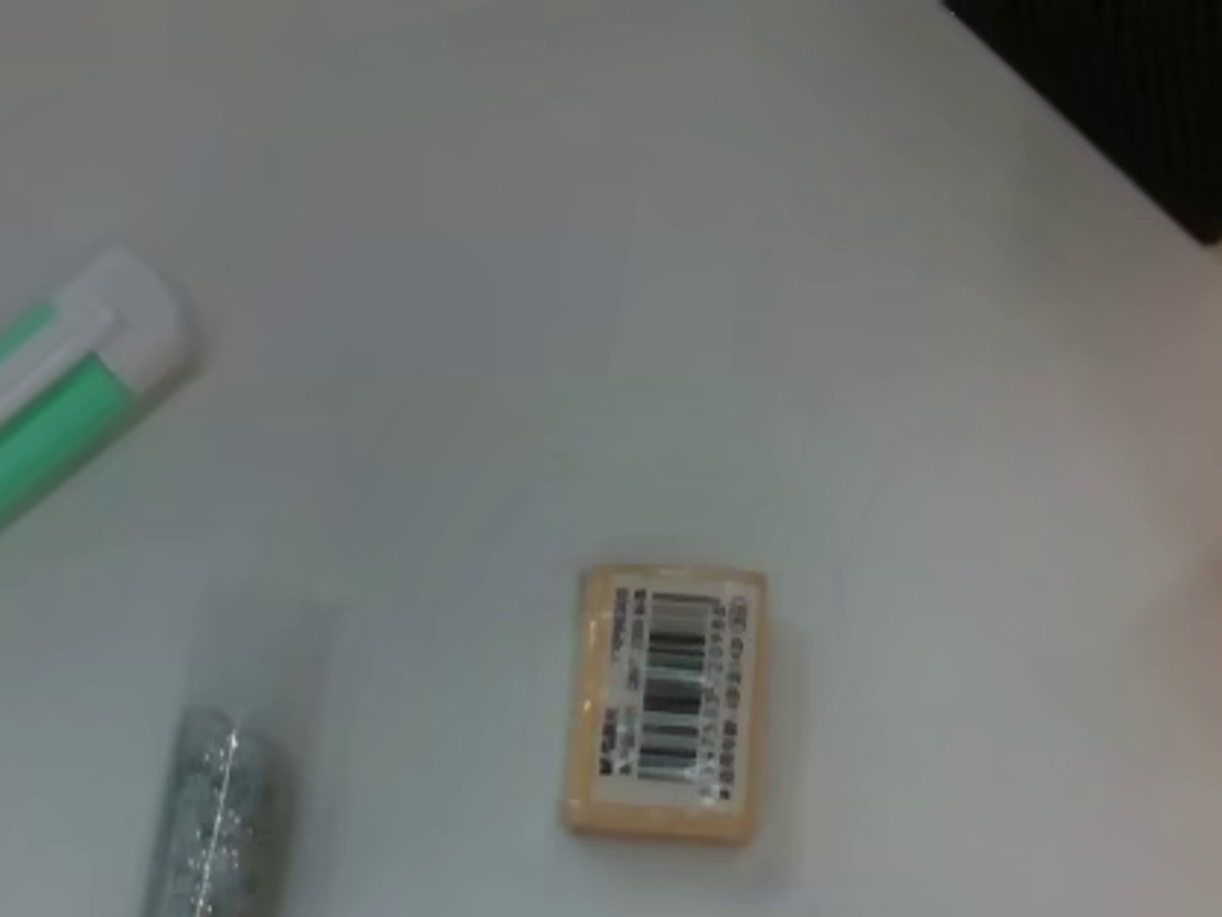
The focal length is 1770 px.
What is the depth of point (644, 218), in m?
0.232
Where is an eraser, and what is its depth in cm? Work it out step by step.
Pixel: (677, 709)
Edge pixels: (658, 839), (674, 569)
Apparent size = √((674 - 658)² + (839 - 569)²) = 270 px
Physical size ≈ 3.2 cm
Distance from the camera = focal length × physical size / apparent size = 1770 × 3.2 / 270 = 21.0 cm
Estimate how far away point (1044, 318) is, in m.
0.227
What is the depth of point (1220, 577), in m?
0.220
